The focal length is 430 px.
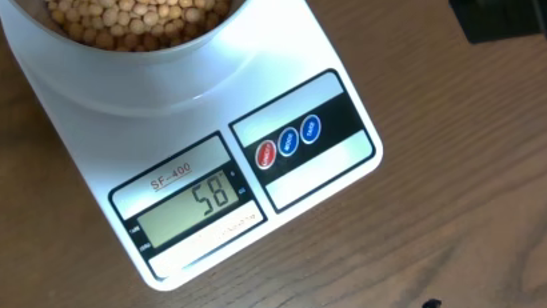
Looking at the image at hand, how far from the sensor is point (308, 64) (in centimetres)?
24.6

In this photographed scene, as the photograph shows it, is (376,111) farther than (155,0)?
Yes

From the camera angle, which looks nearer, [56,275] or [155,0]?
[155,0]

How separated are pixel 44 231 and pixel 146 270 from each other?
0.063 m

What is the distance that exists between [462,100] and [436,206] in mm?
68

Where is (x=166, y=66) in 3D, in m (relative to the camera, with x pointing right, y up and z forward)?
(-0.050, 0.041, 0.199)

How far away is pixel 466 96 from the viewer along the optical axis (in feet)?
0.946

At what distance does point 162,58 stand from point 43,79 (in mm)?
61

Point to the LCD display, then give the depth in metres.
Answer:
(195, 204), 0.224 metres

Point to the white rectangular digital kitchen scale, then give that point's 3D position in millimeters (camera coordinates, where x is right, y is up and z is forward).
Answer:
(187, 131), at (-46, 12, 225)

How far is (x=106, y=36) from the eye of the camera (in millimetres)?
192

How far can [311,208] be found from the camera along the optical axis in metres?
0.257

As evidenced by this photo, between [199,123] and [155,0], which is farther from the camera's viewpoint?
[199,123]

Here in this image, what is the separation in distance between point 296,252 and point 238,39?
0.122 m

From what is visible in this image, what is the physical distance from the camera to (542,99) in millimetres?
299

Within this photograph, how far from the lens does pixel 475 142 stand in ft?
0.936

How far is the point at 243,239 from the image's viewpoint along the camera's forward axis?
231 millimetres

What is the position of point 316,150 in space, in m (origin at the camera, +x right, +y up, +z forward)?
(0.023, 0.002, 0.245)

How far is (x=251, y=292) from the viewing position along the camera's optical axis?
0.794ft
